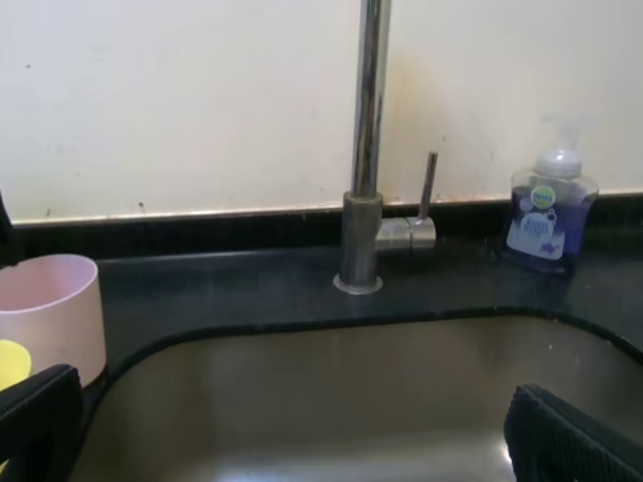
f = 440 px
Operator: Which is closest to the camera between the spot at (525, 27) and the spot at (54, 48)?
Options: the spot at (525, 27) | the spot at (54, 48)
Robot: the spot at (54, 48)
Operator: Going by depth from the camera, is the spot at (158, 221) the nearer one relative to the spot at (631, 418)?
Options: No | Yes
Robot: No
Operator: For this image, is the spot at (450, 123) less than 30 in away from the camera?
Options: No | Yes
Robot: Yes
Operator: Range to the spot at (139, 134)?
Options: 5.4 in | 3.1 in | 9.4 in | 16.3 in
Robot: 16.3 in
